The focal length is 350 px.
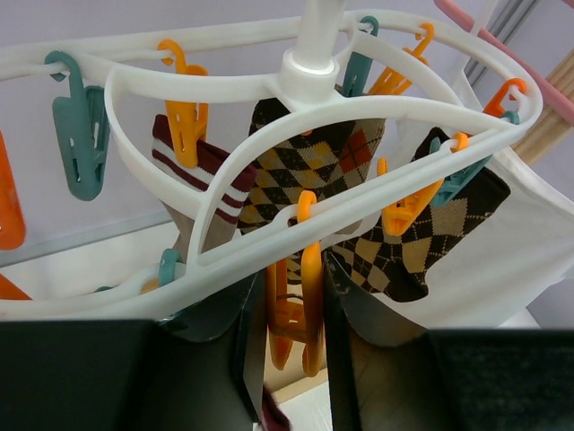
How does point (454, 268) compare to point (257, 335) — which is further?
point (454, 268)

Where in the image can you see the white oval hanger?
[224, 36]

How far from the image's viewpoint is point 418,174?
13.0cm

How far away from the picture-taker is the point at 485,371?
1.22 inches

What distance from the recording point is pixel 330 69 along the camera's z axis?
13.3 cm

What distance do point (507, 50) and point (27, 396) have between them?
1.290 feet

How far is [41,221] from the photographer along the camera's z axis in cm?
54.6

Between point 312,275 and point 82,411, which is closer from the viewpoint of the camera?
point 82,411

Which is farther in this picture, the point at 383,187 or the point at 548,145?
the point at 548,145

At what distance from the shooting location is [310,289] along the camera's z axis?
115 mm

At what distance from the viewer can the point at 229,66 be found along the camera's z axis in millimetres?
462

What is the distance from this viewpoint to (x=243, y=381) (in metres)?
0.074

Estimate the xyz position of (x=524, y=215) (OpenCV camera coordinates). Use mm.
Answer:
(228, -1, 340)

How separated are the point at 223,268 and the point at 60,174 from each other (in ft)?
1.637

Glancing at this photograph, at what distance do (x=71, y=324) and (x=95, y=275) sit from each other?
61.4 cm

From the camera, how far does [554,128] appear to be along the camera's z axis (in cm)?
30.7

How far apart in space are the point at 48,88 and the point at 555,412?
1.599ft

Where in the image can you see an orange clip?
[309,269]

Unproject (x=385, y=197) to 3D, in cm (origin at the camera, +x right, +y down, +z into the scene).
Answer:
(3.3, -0.7, 12.2)
